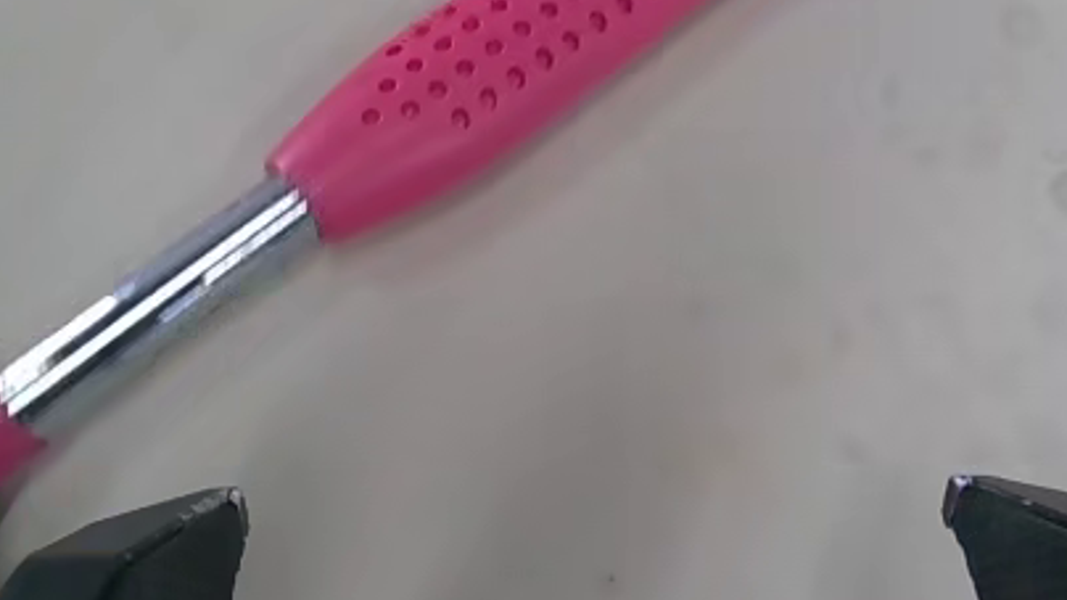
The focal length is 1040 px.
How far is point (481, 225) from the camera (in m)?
0.142
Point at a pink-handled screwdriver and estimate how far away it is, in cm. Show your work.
Pixel: (474, 80)
Opposite edges: (368, 60), (455, 185)
Apparent size = sqrt((455 - 368)^2 + (185 - 60)^2) = 152 px
Actual size ≈ 2.0 cm
Depth = focal length * actual size / apparent size = 1040 * 2.0 / 152 = 13.7 cm
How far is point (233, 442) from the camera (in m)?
0.132
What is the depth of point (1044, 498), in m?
0.088
